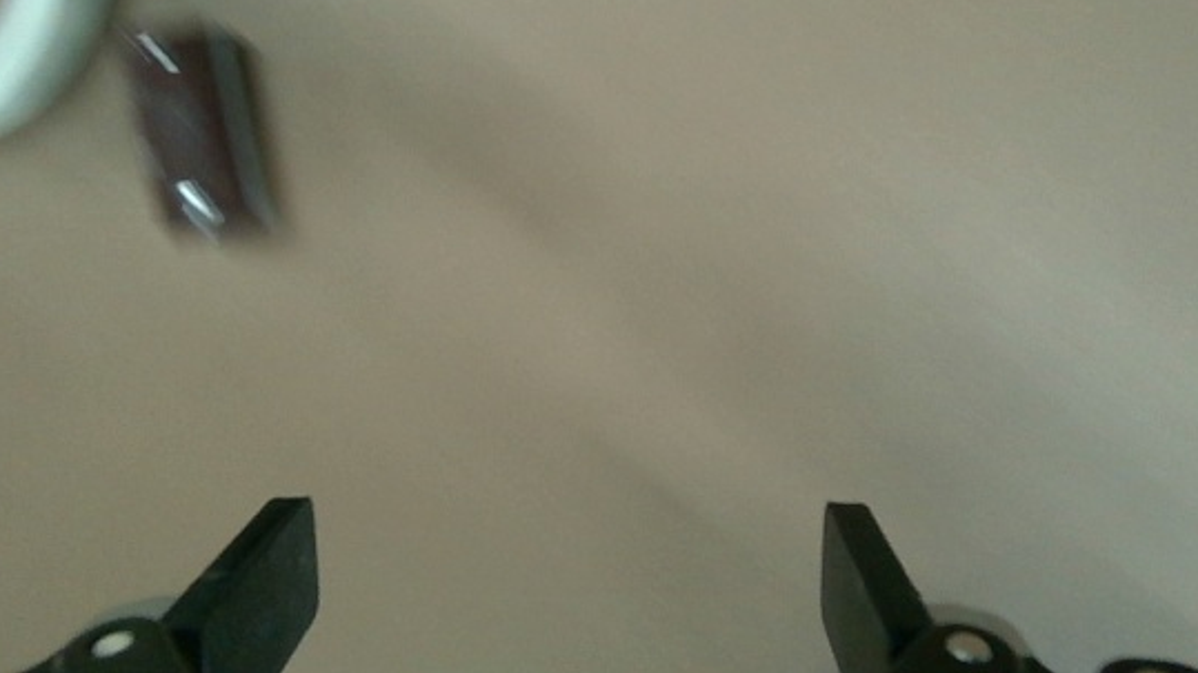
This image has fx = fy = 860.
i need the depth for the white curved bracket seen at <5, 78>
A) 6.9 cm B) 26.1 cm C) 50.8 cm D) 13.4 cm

B)

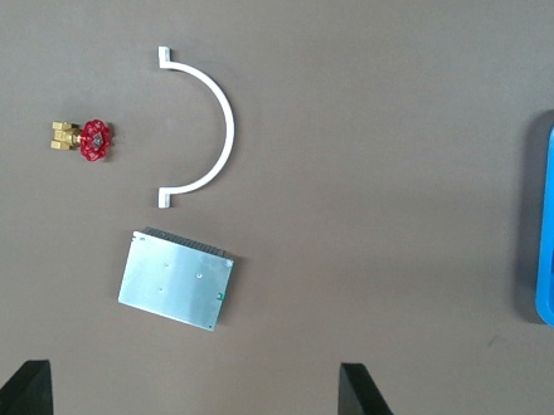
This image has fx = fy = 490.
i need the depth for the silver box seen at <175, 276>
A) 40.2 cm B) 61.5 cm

B)

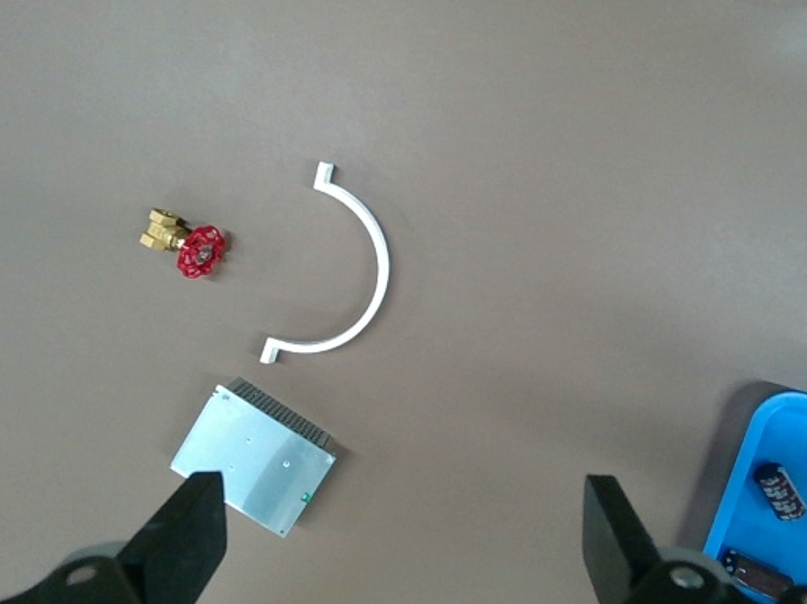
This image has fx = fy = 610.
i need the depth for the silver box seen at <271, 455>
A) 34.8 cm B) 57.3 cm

B)

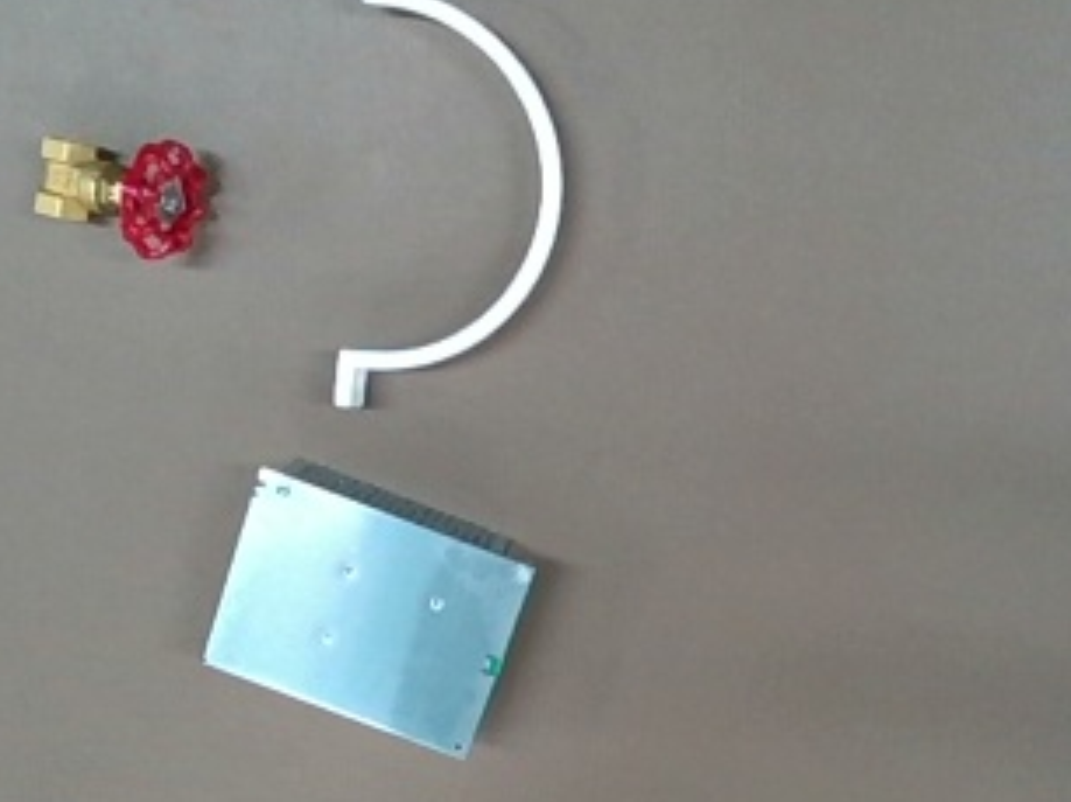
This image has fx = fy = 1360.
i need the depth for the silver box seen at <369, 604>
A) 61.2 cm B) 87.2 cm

A)

